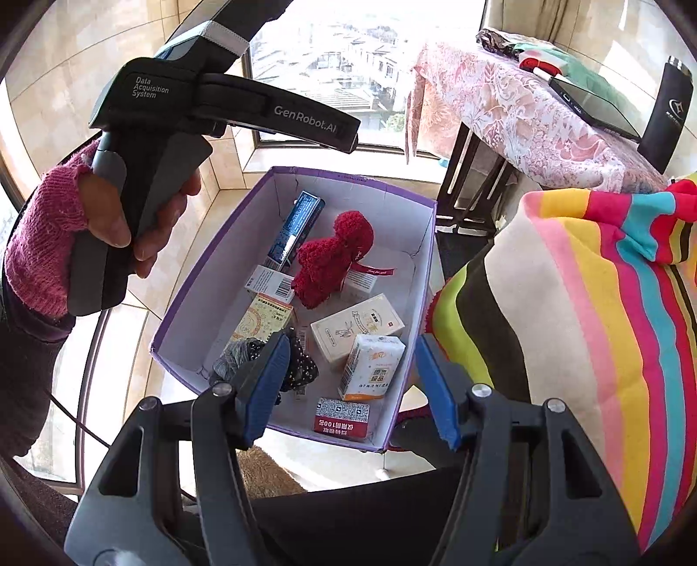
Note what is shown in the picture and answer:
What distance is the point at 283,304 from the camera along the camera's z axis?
30.8 cm

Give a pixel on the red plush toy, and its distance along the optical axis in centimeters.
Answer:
(333, 257), 32.4 centimeters

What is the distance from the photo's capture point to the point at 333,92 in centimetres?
101.1

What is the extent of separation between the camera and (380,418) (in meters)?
0.25

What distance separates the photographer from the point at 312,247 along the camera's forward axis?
0.31 m

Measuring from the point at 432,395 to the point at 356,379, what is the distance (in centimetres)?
19.2

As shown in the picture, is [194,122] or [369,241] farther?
[369,241]

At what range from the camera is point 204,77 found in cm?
7.3

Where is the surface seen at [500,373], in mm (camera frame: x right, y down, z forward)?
(119, 83, 182)

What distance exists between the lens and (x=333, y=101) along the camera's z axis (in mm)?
1047

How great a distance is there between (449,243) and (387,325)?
748 millimetres

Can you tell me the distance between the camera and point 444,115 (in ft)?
2.57

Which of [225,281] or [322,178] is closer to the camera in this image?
[225,281]

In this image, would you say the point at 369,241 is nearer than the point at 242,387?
No

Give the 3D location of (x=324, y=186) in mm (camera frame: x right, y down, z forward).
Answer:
(-41, -121, 373)

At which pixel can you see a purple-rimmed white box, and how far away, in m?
(431,243), 0.296 m

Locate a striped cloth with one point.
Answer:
(610,304)

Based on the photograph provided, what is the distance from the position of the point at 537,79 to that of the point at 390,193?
0.927 ft

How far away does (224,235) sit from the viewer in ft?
0.96

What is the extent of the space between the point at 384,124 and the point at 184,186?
1.22 metres
